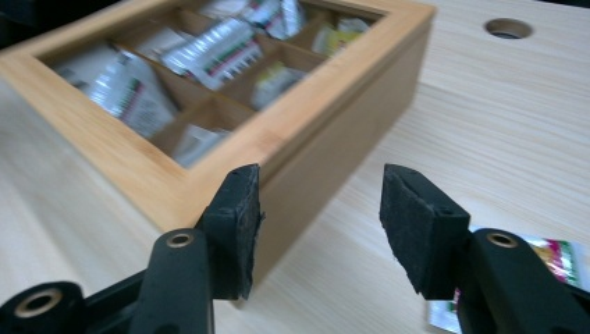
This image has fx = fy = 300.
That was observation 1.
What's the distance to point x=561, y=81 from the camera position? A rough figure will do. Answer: around 0.28 m
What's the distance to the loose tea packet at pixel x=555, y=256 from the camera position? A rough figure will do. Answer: around 0.17 m
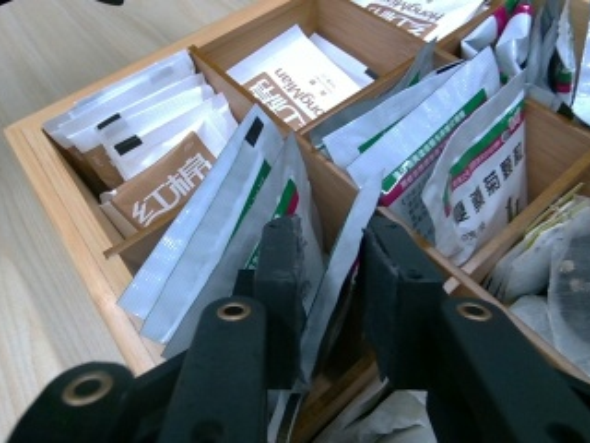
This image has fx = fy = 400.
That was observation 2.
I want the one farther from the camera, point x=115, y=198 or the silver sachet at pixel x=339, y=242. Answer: point x=115, y=198
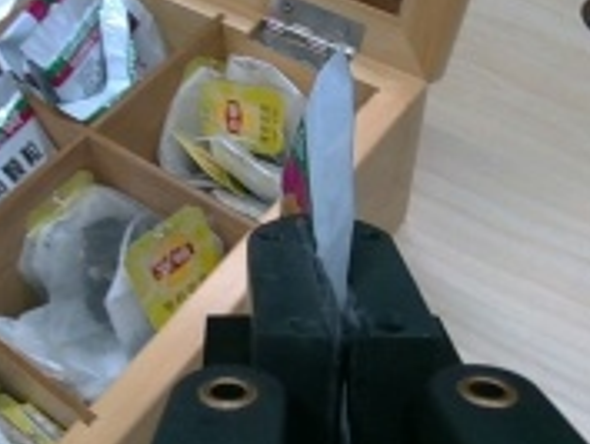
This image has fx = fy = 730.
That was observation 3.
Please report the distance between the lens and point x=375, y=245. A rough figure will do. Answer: around 0.10 m
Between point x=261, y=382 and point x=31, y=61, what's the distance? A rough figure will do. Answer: around 0.21 m
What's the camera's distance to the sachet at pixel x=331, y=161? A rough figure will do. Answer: around 0.09 m
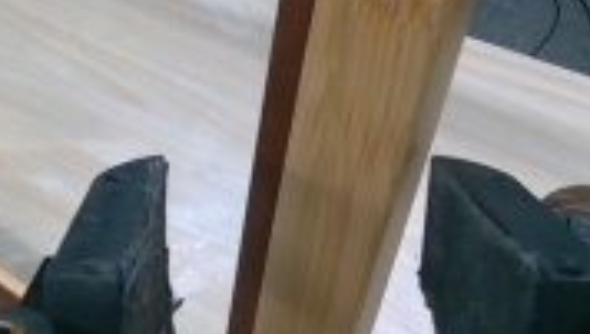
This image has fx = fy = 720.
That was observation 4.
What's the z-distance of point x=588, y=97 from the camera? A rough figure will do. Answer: around 0.34 m
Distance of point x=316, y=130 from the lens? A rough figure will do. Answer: around 0.09 m
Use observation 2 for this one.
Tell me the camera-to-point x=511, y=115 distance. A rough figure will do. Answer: around 0.13 m
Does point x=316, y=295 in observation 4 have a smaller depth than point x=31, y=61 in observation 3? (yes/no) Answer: yes
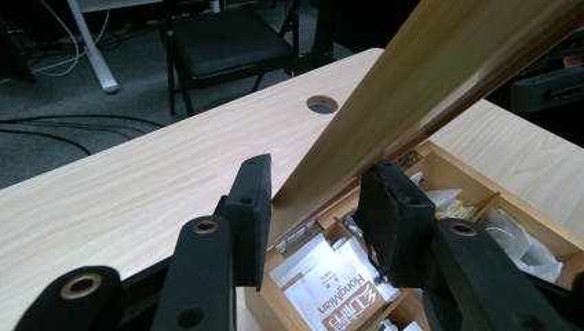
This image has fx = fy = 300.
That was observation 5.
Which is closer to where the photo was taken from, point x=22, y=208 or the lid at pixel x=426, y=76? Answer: the lid at pixel x=426, y=76
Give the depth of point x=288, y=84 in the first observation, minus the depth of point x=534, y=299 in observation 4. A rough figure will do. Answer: 0.15 m
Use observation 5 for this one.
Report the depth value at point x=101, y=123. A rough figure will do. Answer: around 1.32 m
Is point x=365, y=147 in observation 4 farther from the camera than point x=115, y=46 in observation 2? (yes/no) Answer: no
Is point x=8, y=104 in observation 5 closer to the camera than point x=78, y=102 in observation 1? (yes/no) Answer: no
